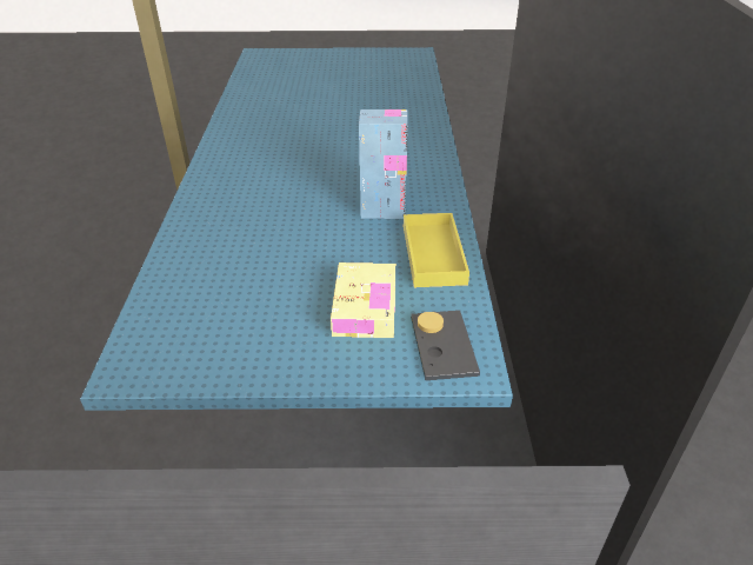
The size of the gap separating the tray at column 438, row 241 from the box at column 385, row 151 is 2.8 cm.
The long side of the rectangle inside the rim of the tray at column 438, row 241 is 19.2 cm.
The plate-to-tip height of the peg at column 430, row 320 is 0.9 cm.
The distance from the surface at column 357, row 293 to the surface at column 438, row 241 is 26.3 cm.
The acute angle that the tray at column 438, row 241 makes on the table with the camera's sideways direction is 86 degrees.
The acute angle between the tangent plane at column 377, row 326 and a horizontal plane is 90 degrees.
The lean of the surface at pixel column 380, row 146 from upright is 0 degrees.
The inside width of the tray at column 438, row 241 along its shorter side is 9.2 cm.
